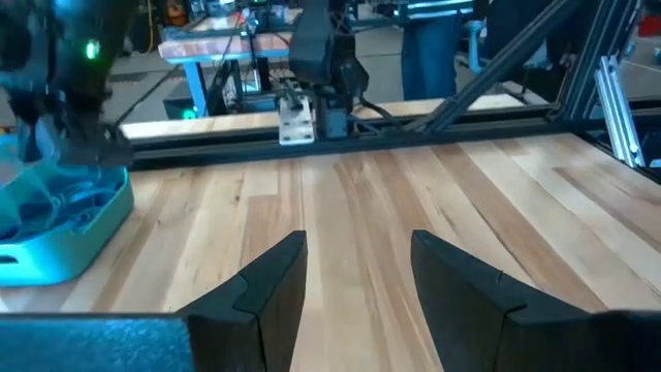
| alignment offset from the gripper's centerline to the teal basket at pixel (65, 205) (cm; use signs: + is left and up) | +28.9, -7.8 |
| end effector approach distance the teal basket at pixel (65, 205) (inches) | 8.7 |
